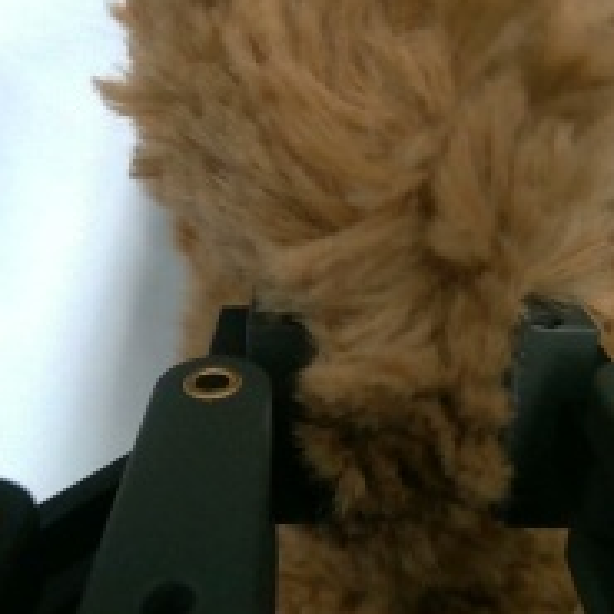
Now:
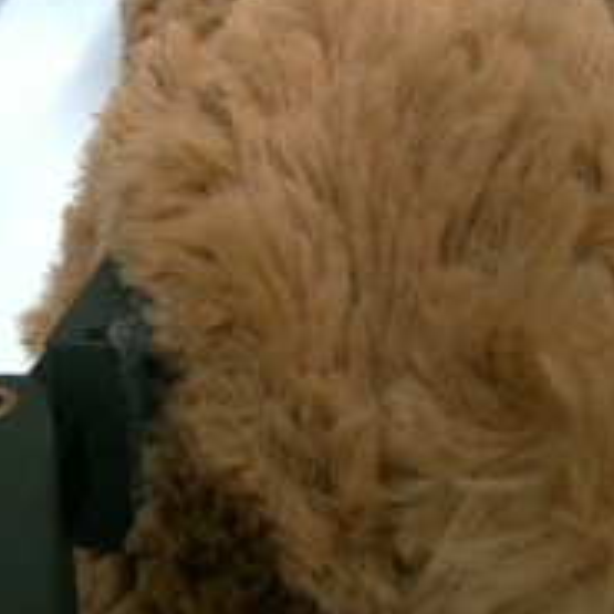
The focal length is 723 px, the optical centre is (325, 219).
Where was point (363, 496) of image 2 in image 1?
moved
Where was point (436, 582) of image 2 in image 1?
moved
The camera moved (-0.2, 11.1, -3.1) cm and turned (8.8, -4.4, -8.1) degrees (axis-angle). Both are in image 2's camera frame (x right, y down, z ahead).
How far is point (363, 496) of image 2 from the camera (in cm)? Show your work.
Match in image 1: it moved, so can't triangulate
Depth ≈ 6.8 cm
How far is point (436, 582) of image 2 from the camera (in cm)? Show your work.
Match in image 1: it moved, so can't triangulate
Depth ≈ 6.3 cm
